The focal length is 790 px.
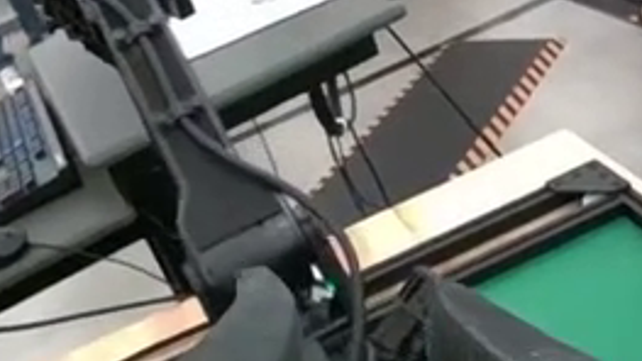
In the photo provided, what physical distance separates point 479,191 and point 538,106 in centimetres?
187.8

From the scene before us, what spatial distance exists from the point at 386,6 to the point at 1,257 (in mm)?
606

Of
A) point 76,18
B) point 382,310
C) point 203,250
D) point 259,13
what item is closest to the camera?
point 203,250

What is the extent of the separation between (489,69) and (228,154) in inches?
104.11

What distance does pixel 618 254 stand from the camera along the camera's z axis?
2.467 feet

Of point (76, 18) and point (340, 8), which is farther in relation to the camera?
point (340, 8)

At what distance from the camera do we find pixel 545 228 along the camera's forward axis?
799 millimetres

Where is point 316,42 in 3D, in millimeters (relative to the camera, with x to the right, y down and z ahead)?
(-8, -183, 1051)

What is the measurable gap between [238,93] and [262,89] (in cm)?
3.4

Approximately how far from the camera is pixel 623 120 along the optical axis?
2.452 metres

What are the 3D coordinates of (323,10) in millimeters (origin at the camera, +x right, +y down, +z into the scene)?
(2, -242, 1131)

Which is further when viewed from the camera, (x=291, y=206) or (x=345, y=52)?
(x=345, y=52)

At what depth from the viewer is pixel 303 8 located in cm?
114.1

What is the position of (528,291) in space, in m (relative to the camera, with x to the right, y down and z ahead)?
(0.192, 0.103, 0.747)

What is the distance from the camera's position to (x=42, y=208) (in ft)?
3.397

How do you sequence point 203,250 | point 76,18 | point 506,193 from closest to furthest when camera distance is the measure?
point 203,250 → point 76,18 → point 506,193

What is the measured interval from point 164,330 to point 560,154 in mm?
478

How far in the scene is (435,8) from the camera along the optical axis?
3.618 metres

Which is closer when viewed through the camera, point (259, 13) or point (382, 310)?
point (382, 310)

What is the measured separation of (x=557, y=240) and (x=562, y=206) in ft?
0.152

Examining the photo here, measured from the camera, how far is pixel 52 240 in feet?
3.139

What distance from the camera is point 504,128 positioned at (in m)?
2.610

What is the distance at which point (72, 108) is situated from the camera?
1.107 metres
